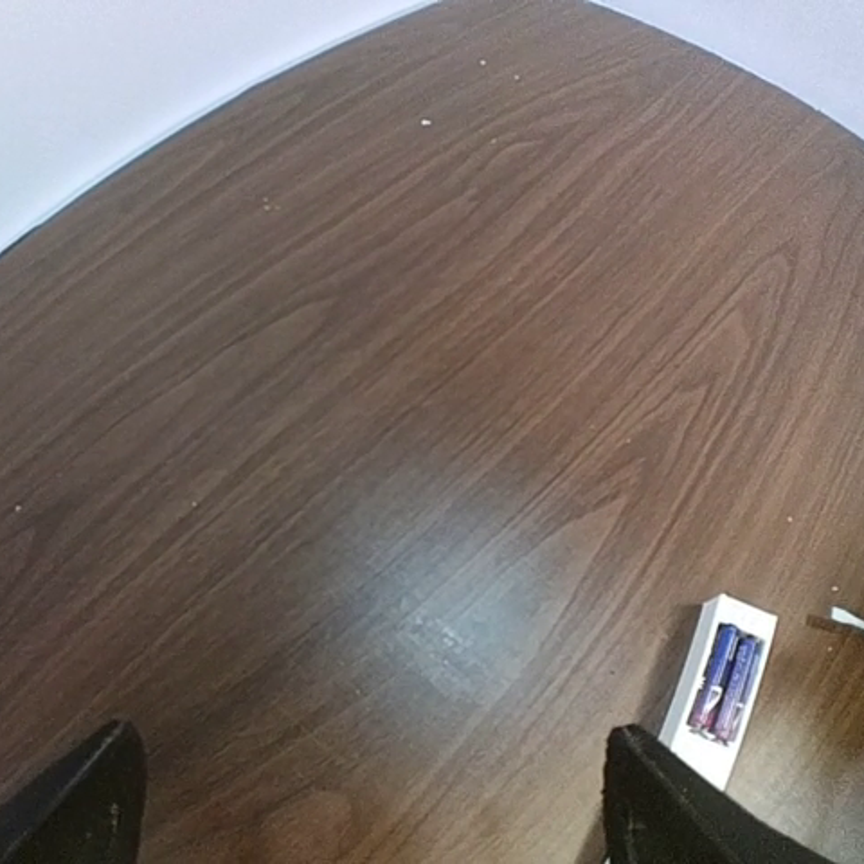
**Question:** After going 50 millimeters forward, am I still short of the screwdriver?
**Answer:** yes

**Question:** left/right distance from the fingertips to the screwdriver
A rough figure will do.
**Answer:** 217 millimeters right

